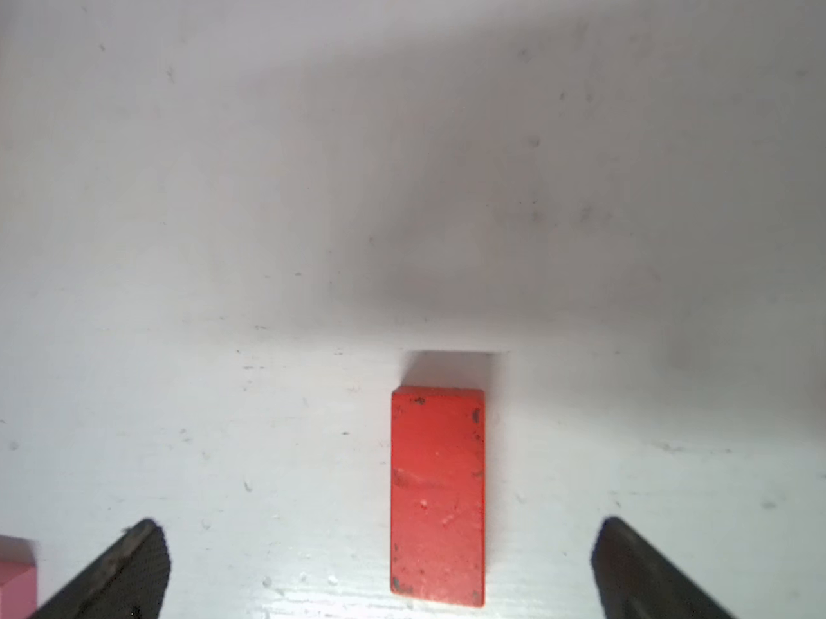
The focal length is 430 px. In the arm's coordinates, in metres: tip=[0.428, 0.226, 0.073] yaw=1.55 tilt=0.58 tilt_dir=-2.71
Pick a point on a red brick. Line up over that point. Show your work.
Red brick: at (436, 494)
Spot straight below the gripper: (419, 475)
Gap right in the image ~ 0.006 m
Gap up in the image ~ -0.006 m
Image right, in the arm's axes = (cos(yaw), sin(yaw)) = (cos(1.55), sin(1.55)) = (0.021, 1.000)
Image up, in the arm's axes = (-sin(yaw), cos(yaw)) = (-1.000, 0.021)
Move = gap right * image right + gap up * image up = 0.006 * (0.021, 1.000) + (-0.006) * (-1.000, 0.021) = (0.006, 0.006) m
New position = tip + move = (0.428, 0.226) + (0.006, 0.006) = (0.434, 0.232) m
Length of the move = sqrt(0.006**2 + 0.006**2) = 0.008 m
Lined up already (within 0.02 m)? 0.008 < 0.02, so yes
